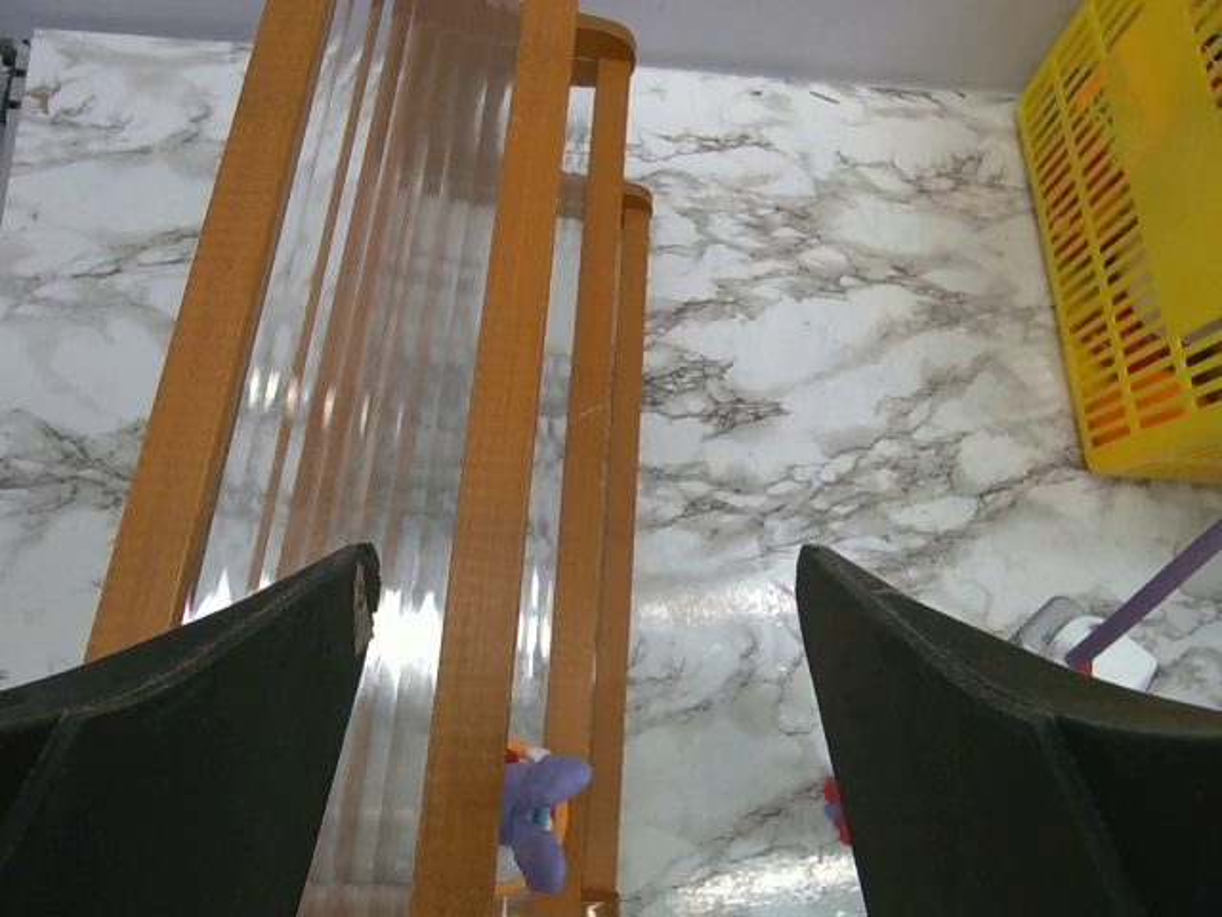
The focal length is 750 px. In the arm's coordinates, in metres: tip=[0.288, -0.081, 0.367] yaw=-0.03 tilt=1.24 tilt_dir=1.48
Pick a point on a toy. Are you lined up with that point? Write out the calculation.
Toy: pixel (541, 778)
Spot straight below the gripper: (520, 663)
Error right in the image ≈ 0.002 m
Error up in the image ≈ -0.044 m
Image right, in the arm's axes = (cos(yaw), sin(yaw)) = (cos(-0.03), sin(-0.03)) = (1.000, -0.030)
Image up, in the arm's axes = (-sin(yaw), cos(yaw)) = (0.030, 1.000)
Move = error right · image right + error up · image up = 0.002 · (1.000, -0.030) + (-0.044) · (0.030, 1.000) = (0.001, -0.044) m
Target = tip + move = (0.288, -0.081) + (0.001, -0.044) = (0.289, -0.125) m
Length of the move = √(0.001² + (-0.044)²) = 0.044 m
Lined up (within 0.02 m)? 0.044 ≥ 0.02, so no
